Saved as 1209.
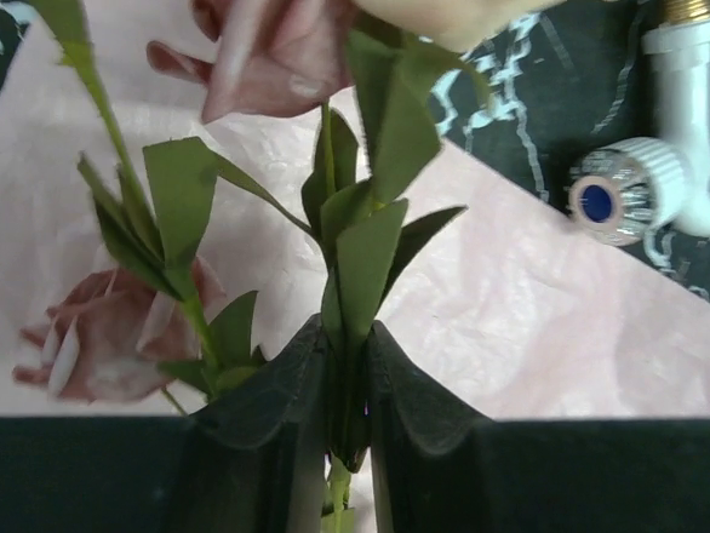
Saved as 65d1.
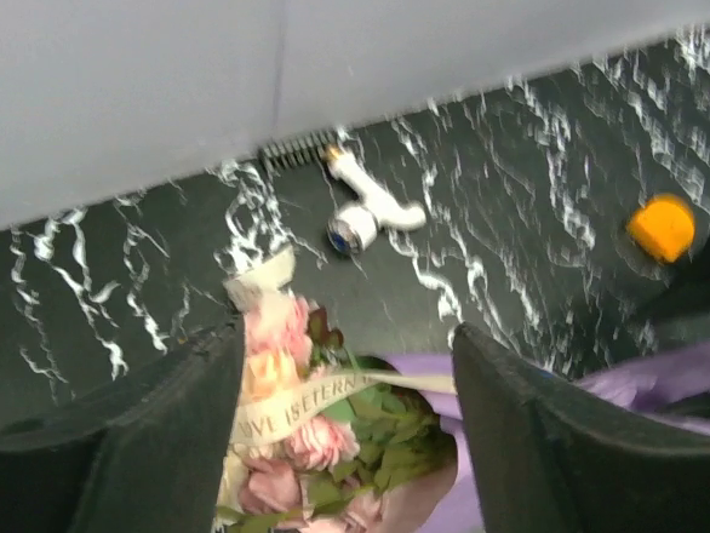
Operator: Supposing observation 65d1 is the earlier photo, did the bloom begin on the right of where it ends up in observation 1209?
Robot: yes
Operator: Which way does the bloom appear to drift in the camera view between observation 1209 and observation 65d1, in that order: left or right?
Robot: right
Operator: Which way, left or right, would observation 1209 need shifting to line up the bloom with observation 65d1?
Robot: right
